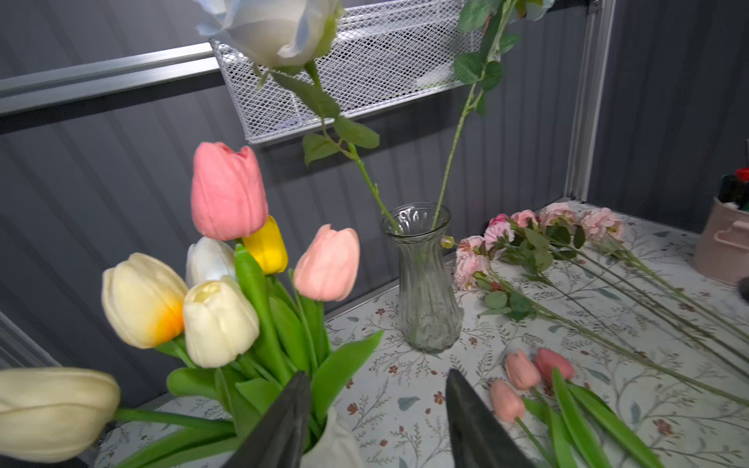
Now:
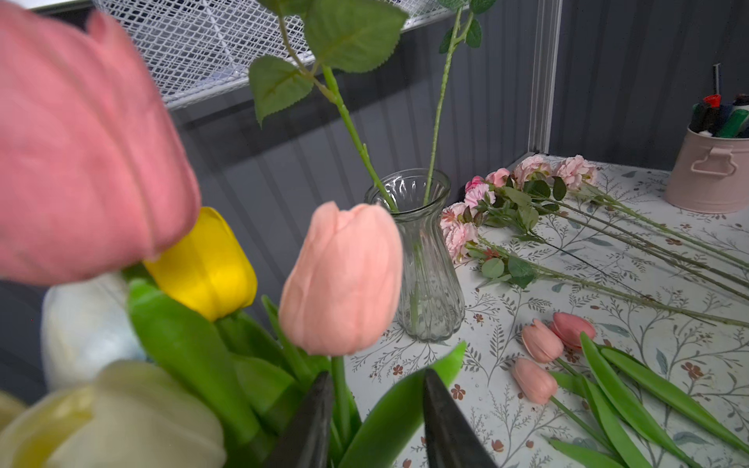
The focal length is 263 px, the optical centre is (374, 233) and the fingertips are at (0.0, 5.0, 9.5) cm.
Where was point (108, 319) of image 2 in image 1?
[215, 263]
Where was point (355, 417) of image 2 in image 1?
[328, 351]
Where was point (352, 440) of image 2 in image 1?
[323, 361]
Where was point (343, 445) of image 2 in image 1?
[318, 362]
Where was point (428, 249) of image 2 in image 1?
[432, 271]
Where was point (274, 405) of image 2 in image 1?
[283, 326]
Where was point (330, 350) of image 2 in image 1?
[308, 293]
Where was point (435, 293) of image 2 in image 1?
[440, 313]
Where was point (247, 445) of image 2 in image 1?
[267, 337]
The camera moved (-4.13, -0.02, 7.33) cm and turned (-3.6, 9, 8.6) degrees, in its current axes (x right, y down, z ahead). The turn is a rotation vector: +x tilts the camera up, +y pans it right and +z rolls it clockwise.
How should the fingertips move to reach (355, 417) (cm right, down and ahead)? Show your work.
In image 1: (328, 351)
Lens distortion: small
Without the rotation = (328, 351) rotated by (3.6, -9, -8.6) degrees = (303, 344)
Shift in y = 344 - 417 = -73 px
Pixels from centre = 344 - 233 = 111 px
Depth = (focal length · move down - pixels from centre · move ahead) / shift = (263 · (-0.02) - 111 · 7.33) / (-73) = (-5.26 - 813.63) / (-73) = -818.89 / (-73) = 11.2 cm
Right of the camera ≈ -0.8 cm
Down from the camera ≈ 7.4 cm
From the fingertips = (right, down, depth) - fingertips = (-0.8, 7.4, 11.2) - (0.0, 5.0, 9.5) = (-0.8, 2.4, 1.7) cm
Would closing now pinch that exact spot? no
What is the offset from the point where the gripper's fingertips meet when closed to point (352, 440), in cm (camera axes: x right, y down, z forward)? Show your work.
In image 1: (323, 361)
Lens distortion: small
Without the rotation = (323, 361) rotated by (3.6, -9, -8.6) degrees = (300, 355)
Shift in y = 355 - 440 = -85 px
Pixels from centre = 355 - 233 = 122 px
Depth = (focal length · move down - pixels from centre · move ahead) / shift = (263 · (-0.02) - 122 · 7.33) / (-85) = (-5.26 - 894.26) / (-85) = -899.52 / (-85) = 10.6 cm
Right of the camera ≈ -0.9 cm
Down from the camera ≈ 7.8 cm
From the fingertips = (right, down, depth) - fingertips = (-0.9, 7.8, 10.6) - (0.0, 5.0, 9.5) = (-0.9, 2.8, 1.1) cm
Would closing now pinch that exact spot? no
